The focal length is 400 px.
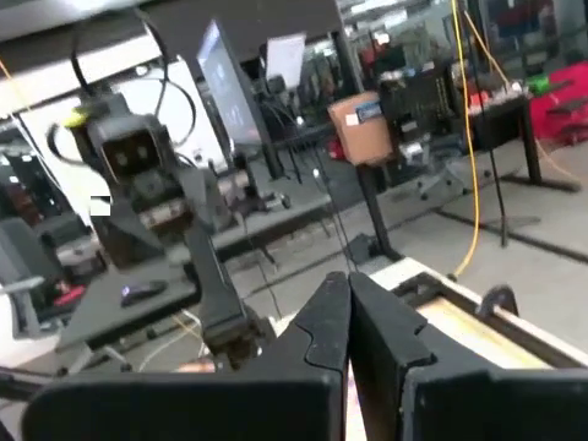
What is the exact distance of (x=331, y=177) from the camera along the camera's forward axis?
12.023 feet

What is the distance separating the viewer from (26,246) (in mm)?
2541

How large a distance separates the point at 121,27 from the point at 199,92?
766mm

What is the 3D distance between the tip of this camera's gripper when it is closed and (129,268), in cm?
27.5

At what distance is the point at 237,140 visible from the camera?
4.455ft

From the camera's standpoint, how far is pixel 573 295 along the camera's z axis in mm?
1797

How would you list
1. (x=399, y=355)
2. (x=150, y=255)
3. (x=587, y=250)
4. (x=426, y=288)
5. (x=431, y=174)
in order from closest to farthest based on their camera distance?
(x=399, y=355) < (x=150, y=255) < (x=426, y=288) < (x=587, y=250) < (x=431, y=174)

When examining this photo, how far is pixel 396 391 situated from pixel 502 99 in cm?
292.0

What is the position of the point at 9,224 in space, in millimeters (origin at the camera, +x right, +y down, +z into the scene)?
(-1772, 27, 2536)

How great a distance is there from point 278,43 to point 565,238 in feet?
7.671

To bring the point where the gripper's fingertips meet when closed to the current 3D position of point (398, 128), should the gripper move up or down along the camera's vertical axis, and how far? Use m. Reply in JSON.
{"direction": "up", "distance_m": 0.550}

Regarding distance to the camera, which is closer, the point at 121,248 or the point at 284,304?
the point at 121,248

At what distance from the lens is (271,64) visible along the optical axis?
3018 millimetres

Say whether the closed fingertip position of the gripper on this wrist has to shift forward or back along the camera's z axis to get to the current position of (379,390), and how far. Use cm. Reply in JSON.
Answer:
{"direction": "back", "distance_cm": 3.5}

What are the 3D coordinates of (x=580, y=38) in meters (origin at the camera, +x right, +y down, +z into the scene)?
(3.266, -2.078, 4.314)

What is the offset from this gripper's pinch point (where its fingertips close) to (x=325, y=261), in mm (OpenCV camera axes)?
(230, 298, 2950)

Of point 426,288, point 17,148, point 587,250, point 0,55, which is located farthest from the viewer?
point 17,148

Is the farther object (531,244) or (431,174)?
(431,174)

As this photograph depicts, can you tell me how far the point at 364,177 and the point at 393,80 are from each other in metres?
0.721

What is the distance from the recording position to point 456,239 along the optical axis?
8.887 feet

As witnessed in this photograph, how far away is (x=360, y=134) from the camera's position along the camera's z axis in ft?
7.660

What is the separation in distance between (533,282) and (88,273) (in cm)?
219.7

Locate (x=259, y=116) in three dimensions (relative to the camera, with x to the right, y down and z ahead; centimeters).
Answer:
(-9.1, -27.5, 105.9)

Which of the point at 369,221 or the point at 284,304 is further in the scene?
the point at 369,221

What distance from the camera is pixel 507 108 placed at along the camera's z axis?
99.34 inches

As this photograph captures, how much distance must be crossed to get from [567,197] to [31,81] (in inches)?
155.26

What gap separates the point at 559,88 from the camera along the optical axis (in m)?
2.808
